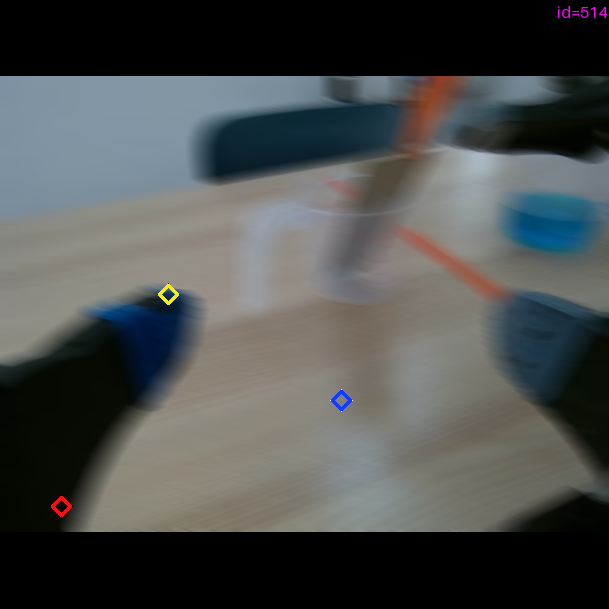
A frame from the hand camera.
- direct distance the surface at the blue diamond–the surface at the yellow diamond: 0.16 meters
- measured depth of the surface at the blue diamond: 0.24 meters
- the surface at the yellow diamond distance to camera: 0.10 meters
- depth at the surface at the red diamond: 0.07 meters
